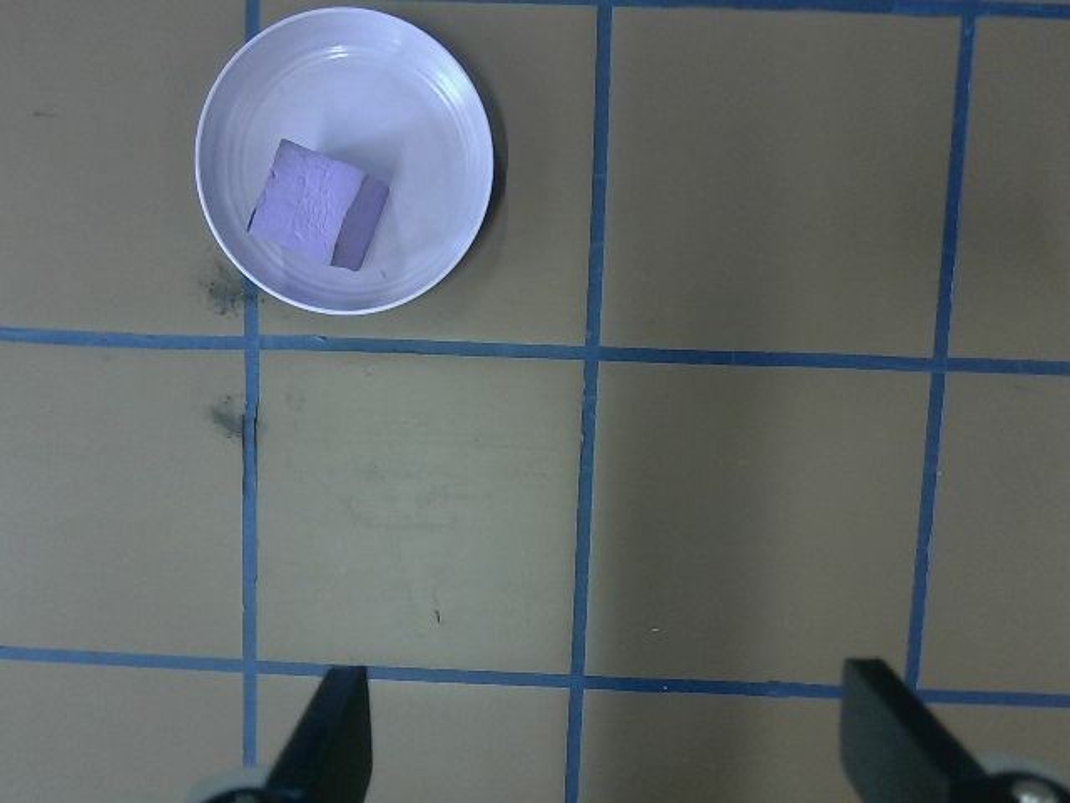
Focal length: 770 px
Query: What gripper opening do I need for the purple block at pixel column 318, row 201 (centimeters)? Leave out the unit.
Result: 7.6
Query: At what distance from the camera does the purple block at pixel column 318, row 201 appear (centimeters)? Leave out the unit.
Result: 47.5
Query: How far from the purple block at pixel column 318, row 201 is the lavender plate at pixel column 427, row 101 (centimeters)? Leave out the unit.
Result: 11.2
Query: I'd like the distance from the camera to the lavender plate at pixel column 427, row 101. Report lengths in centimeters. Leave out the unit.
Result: 52.5
